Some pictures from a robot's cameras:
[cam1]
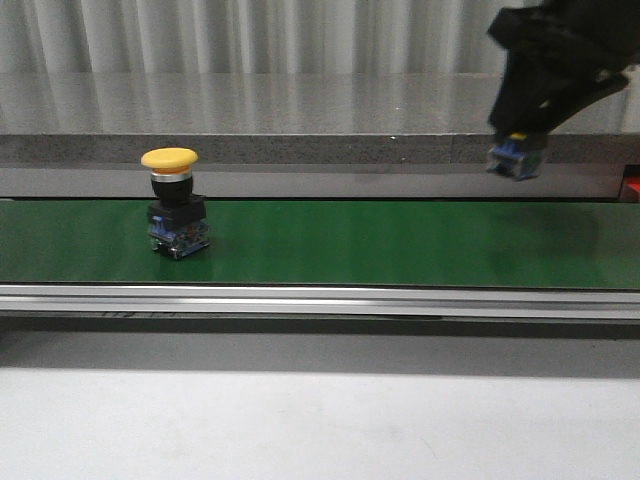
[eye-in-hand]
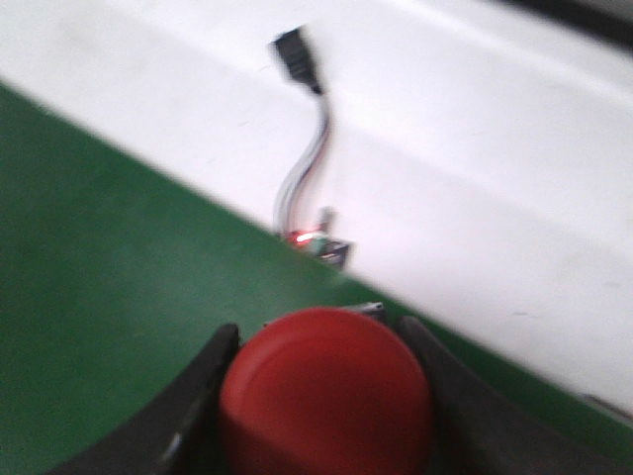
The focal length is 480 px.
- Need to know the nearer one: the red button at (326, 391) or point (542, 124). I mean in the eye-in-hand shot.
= red button at (326, 391)
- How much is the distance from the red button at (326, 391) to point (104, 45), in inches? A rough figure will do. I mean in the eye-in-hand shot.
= 12
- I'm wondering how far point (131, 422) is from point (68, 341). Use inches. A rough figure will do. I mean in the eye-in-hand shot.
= 6
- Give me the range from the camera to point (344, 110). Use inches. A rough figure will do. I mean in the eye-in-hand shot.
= 11
